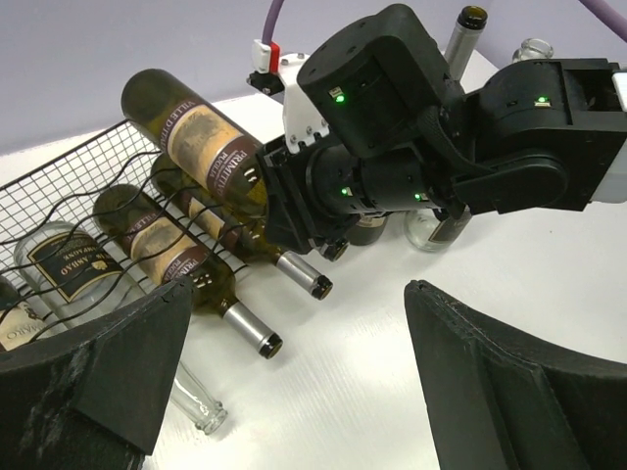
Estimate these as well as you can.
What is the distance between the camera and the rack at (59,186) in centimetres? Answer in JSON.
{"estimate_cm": 56.8}

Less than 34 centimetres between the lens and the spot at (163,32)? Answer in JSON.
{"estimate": false}

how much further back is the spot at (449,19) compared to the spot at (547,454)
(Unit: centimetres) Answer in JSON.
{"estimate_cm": 76.0}

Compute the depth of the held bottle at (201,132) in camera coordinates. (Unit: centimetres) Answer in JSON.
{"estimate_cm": 38.1}

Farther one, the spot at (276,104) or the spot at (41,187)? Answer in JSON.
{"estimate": "spot at (276,104)"}

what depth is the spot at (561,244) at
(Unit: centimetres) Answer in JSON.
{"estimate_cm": 60.4}

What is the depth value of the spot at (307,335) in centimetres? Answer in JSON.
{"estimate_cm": 48.5}

